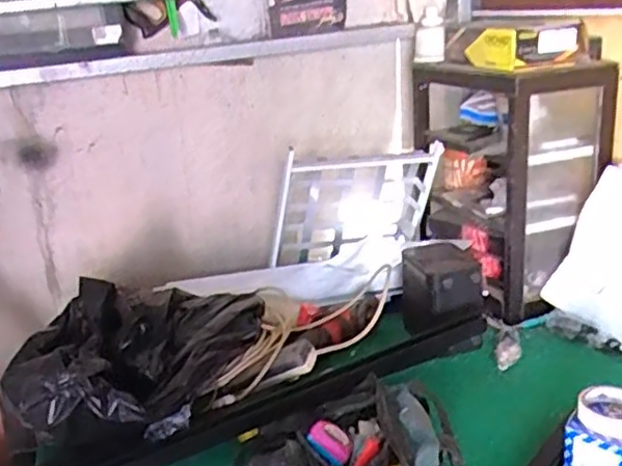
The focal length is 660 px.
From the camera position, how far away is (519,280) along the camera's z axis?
1439 millimetres

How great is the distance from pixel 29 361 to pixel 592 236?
1.111 meters

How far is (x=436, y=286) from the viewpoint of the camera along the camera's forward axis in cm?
128.2

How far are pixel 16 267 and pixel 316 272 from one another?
26.59 inches

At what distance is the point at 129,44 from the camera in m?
1.383

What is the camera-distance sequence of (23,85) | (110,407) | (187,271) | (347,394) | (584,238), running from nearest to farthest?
(110,407) < (347,394) < (23,85) < (584,238) < (187,271)

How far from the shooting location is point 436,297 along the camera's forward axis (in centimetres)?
129.6

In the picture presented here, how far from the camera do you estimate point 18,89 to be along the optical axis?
1275 millimetres

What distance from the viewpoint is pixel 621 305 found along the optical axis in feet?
4.355

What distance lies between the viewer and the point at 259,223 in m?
1.605

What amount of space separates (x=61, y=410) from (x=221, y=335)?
0.300m

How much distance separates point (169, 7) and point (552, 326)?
1.037m

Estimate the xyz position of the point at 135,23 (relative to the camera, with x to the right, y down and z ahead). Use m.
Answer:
(-0.365, -0.437, 1.347)

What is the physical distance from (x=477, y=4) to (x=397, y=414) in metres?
1.036

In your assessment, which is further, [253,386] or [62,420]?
[253,386]

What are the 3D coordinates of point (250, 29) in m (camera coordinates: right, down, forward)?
(-0.136, -0.459, 1.476)

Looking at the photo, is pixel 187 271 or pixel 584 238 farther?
pixel 187 271

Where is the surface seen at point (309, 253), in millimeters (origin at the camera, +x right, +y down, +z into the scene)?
(-4, 52, 1651)

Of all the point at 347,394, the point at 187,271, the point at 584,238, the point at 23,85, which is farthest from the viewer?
the point at 187,271

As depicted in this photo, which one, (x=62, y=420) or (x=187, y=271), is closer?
(x=62, y=420)

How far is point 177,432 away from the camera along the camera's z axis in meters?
1.043

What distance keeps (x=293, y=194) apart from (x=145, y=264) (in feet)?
1.269

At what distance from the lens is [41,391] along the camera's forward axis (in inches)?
41.23
